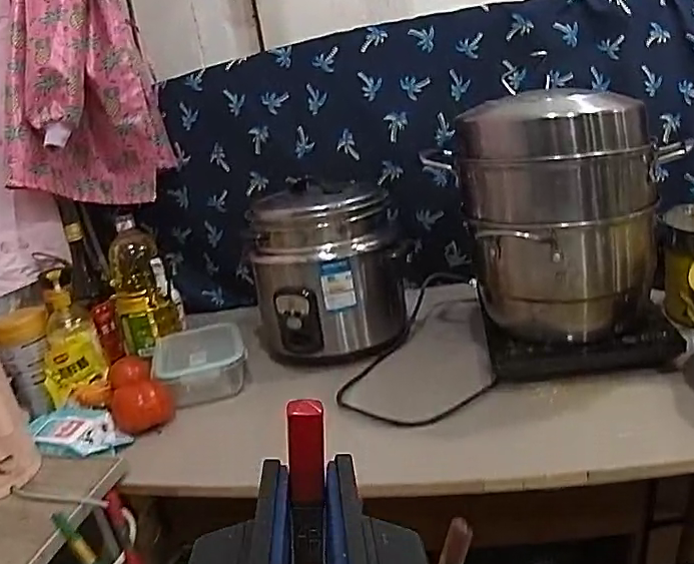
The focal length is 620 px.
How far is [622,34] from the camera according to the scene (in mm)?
976

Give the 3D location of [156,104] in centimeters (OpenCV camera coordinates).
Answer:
(-37.5, -35.9, 116.9)

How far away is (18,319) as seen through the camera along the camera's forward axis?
36.30 inches

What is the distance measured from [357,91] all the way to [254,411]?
604mm

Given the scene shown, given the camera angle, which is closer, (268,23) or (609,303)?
(609,303)

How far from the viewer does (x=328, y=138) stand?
3.763 feet

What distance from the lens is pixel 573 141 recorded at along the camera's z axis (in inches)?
27.89

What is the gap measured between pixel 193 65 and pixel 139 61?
0.580 feet

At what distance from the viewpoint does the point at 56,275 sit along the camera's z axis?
0.937 metres

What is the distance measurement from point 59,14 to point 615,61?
99.9 centimetres

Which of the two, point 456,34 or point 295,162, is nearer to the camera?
point 456,34

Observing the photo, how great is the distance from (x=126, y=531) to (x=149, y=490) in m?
0.401

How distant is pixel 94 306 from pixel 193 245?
0.965 feet

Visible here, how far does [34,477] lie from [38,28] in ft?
2.569

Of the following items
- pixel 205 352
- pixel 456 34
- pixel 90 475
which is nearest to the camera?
pixel 90 475

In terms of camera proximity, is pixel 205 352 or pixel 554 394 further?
pixel 205 352

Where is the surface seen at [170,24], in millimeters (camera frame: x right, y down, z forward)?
(-373, -565, 1231)

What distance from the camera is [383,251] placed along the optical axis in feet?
3.130

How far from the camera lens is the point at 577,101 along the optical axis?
2.351 feet

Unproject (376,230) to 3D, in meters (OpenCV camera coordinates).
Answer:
(0.045, -0.079, 0.961)

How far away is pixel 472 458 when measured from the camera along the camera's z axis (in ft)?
2.203

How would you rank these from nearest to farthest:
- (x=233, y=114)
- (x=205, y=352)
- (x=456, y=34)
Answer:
(x=205, y=352) < (x=456, y=34) < (x=233, y=114)

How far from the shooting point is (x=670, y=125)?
0.985 meters
